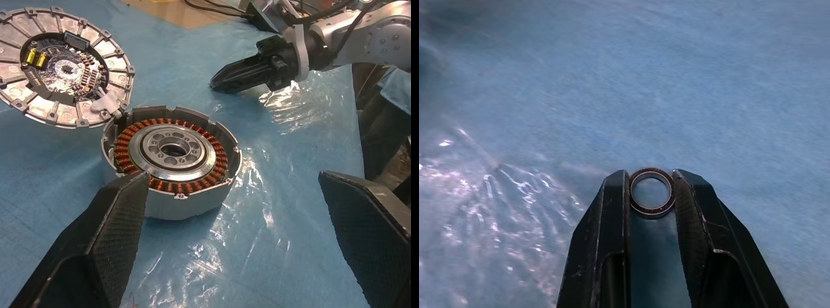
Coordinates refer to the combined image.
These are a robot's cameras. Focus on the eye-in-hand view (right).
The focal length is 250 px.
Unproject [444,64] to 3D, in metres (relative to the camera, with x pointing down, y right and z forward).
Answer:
(-0.054, -0.106, 0.148)

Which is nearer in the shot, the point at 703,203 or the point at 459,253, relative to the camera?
the point at 703,203

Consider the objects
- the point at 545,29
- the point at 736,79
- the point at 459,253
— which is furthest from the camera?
the point at 545,29

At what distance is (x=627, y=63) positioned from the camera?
0.479ft

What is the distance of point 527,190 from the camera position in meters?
0.11

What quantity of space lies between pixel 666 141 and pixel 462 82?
0.387 feet

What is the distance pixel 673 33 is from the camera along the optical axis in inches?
6.24

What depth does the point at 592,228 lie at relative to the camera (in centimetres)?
7.0

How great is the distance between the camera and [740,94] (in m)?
0.13

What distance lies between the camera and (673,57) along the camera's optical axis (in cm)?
14.8

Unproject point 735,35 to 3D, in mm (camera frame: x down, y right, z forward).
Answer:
(-75, 69, 157)

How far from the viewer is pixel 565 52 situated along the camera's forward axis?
15.1 cm

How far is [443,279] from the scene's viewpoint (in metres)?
0.09

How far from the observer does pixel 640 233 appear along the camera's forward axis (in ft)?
0.33

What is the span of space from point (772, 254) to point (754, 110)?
0.07 meters

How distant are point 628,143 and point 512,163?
0.05 meters

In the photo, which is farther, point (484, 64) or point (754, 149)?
point (484, 64)

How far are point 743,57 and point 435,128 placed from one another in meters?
0.17

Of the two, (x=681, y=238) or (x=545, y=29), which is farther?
(x=545, y=29)

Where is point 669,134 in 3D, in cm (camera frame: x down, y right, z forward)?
(-1.1, 2.2, 12.1)

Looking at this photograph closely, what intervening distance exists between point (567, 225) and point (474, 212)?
3.9 centimetres

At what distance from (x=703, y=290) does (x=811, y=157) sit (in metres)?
0.09

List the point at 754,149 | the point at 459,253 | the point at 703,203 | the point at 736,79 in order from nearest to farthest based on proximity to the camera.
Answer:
the point at 703,203, the point at 459,253, the point at 754,149, the point at 736,79
